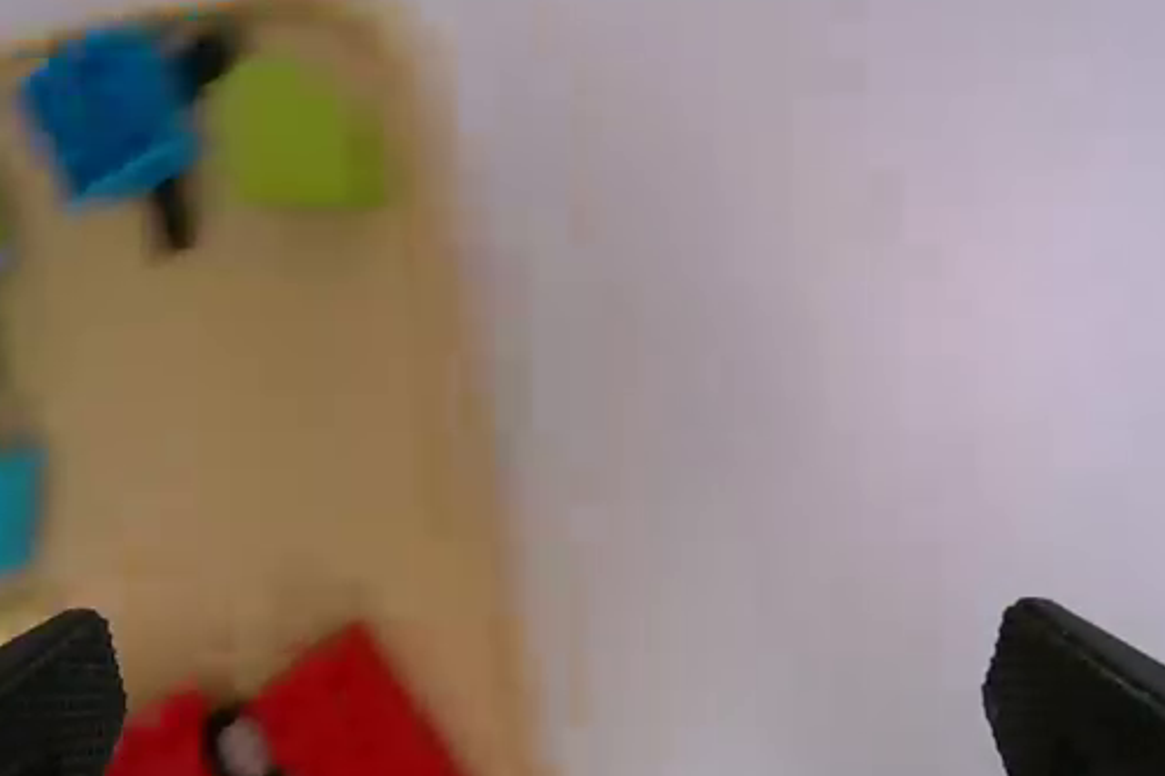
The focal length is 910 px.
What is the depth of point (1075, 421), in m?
0.215
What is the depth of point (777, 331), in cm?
22.3
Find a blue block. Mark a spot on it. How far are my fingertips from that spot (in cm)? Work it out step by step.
Where the fingertips would meet: pixel (557, 656), depth ≈ 9.5 cm
Blue block: pixel (105, 103), depth ≈ 21.0 cm
Forward = object depth - fingertip depth = 21.0 - 9.5 = 11.5 cm
Right of the fingertips ≈ -10.4 cm
Down from the fingertips ≈ -8.7 cm
Total distance = √(forward² + right² + down²) = √(11.5² + (-10.4)² + (-8.7)²) = 17.8 cm
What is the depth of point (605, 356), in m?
0.229
